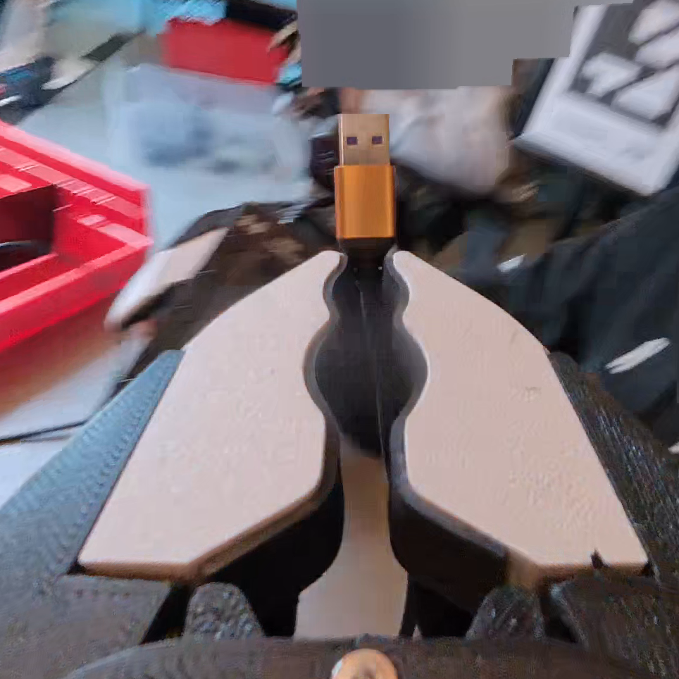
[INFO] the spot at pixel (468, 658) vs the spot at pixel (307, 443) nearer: the spot at pixel (468, 658)
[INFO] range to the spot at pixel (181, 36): 135.5 cm
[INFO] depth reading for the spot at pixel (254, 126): 86.0 cm
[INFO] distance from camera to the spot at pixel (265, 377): 9.1 cm
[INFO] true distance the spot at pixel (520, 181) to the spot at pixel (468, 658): 108.7 cm
